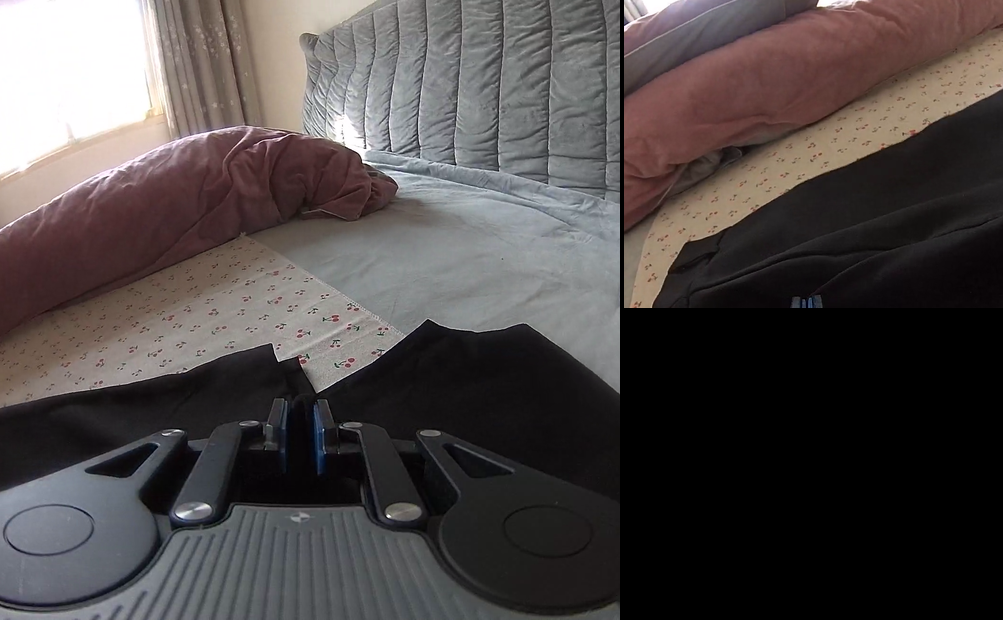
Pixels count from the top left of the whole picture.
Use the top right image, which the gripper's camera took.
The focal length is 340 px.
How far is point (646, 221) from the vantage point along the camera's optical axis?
52.4cm

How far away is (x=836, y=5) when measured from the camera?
61.8 centimetres

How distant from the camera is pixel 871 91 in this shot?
58.9 cm

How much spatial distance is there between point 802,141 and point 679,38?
30.8cm

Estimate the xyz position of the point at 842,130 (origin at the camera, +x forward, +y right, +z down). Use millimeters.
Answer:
(484, 41, -33)

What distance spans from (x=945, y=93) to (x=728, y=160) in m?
0.373

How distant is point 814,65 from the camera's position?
0.521 metres

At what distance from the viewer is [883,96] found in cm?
54.1

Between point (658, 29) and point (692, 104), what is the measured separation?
0.596ft

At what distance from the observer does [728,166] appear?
57.0 cm

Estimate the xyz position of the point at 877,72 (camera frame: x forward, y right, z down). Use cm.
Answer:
(55.5, 10.4, -13.8)

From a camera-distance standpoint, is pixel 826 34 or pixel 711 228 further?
pixel 826 34

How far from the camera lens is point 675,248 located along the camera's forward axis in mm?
390

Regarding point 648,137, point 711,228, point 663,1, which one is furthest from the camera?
point 663,1

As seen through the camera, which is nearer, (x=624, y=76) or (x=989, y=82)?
(x=989, y=82)

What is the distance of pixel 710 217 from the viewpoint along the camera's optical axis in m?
0.425

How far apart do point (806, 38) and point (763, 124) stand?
15.4 centimetres
